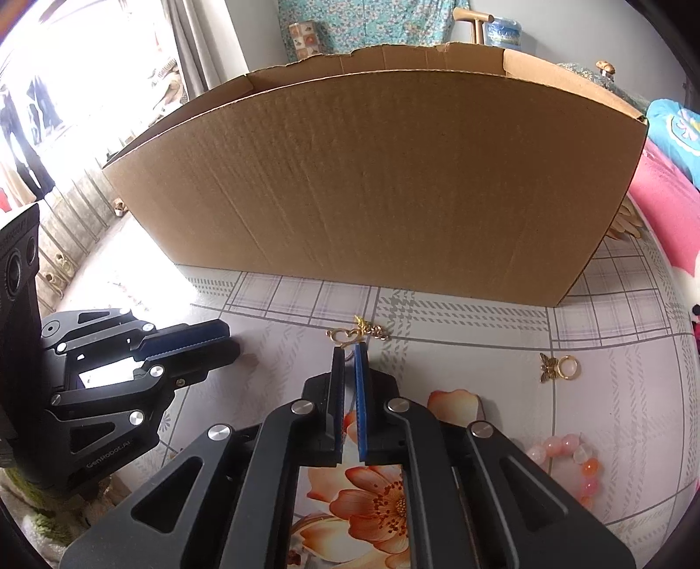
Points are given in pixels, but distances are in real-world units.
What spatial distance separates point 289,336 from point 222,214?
3.02 inches

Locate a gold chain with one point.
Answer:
(357, 331)

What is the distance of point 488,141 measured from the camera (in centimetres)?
6.4

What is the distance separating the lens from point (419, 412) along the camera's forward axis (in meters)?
0.076

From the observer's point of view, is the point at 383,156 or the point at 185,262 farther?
the point at 185,262

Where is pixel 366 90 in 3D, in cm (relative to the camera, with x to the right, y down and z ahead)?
(0.6, -5.7, 6.2)

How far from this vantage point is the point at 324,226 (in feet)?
0.392

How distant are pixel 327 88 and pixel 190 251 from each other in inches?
6.43

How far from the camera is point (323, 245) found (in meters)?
0.133

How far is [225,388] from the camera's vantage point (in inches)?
5.26

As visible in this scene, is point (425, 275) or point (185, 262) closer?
point (425, 275)

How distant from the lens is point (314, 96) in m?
0.066

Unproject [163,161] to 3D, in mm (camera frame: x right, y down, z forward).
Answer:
(-93, -65, 102)

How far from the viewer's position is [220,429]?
0.066m

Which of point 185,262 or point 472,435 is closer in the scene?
point 472,435

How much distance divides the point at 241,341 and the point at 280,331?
0.026 metres

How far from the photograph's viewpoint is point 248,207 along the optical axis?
0.121 metres

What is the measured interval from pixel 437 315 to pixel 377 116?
101 millimetres
